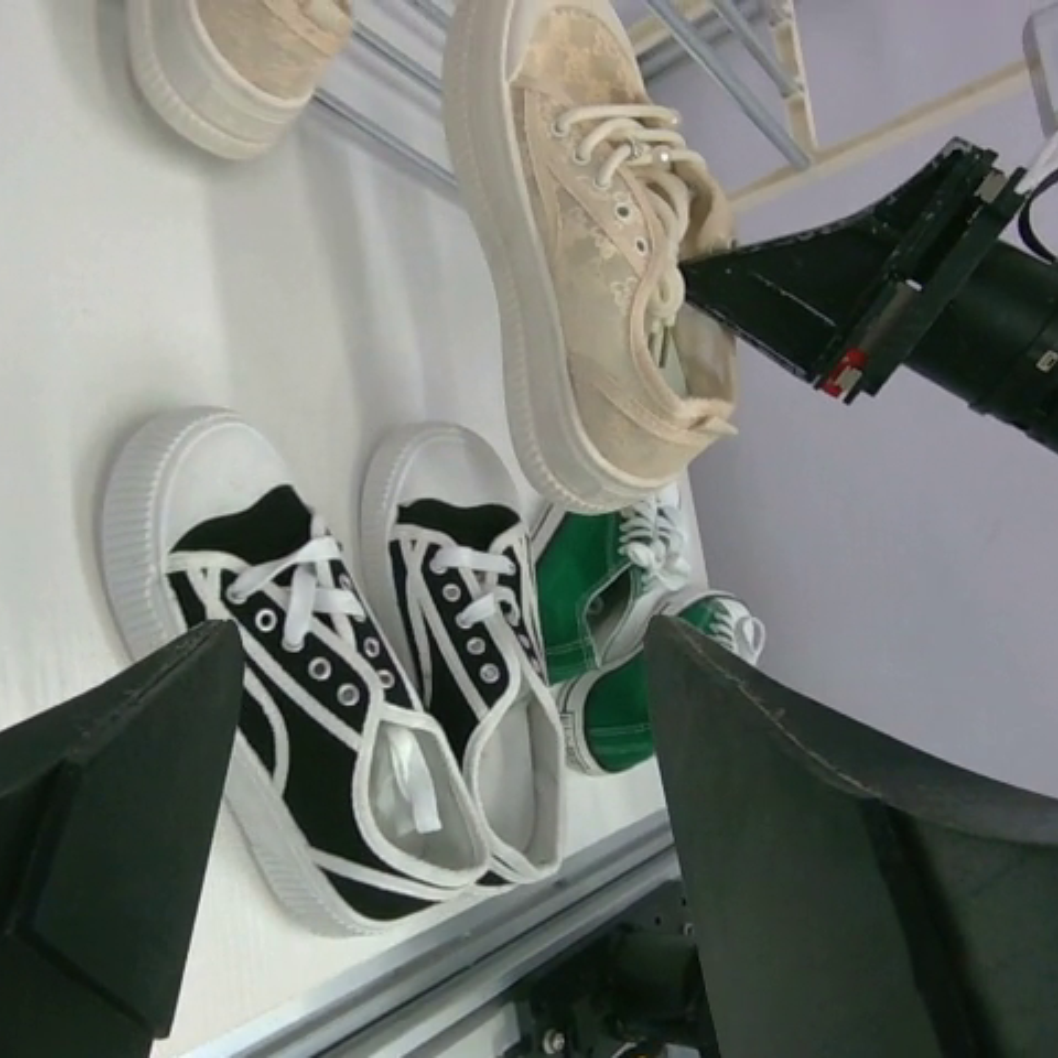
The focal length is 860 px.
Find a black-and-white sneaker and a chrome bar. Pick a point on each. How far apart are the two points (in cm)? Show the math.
Black-and-white sneaker: at (450, 578), depth ≈ 42.5 cm
Chrome bar: at (772, 122), depth ≈ 56.9 cm
Difference across the image ≈ 36.7 cm
Depth difference = 56.9 - 42.5 = 14.4 cm
Distance = sqrt(difference across the image^2 + depth difference^2) = sqrt(36.7^2 + 14.4^2) = 39.4 cm
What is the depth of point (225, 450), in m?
0.365
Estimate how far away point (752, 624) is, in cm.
58.8
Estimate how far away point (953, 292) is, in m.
0.312
